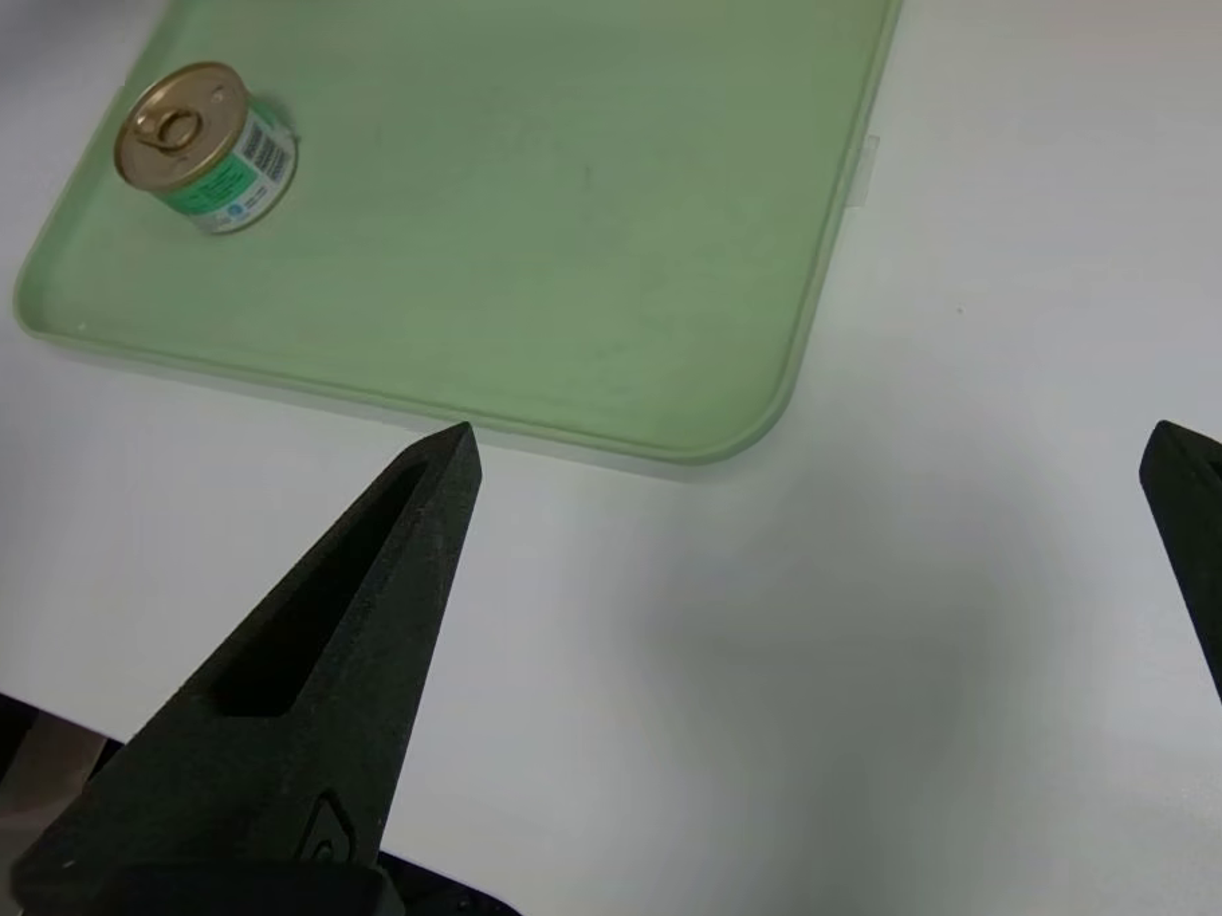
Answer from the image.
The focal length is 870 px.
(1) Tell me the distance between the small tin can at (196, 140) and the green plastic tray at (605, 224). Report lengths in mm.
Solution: 187
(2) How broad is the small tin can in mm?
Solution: 75
